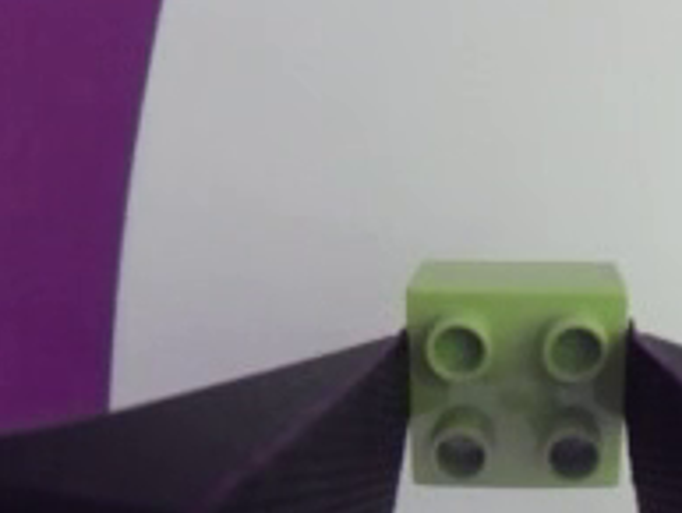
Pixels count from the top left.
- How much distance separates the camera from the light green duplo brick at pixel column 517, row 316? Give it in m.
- around 0.106 m
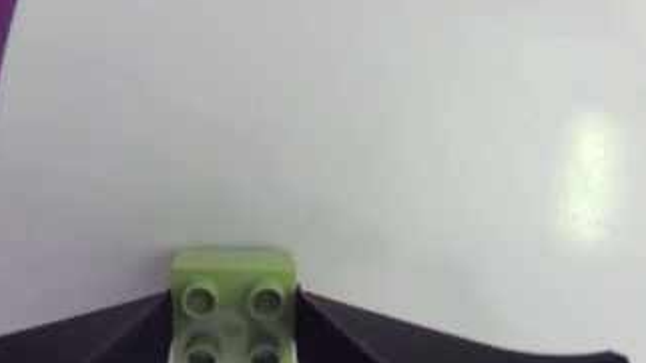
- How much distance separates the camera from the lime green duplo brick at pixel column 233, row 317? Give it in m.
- around 0.106 m
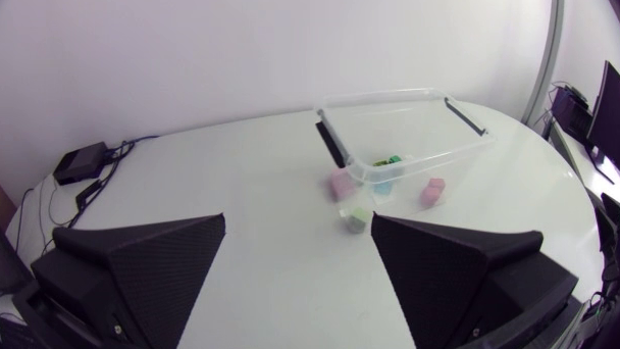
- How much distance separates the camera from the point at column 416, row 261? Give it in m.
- around 0.071 m
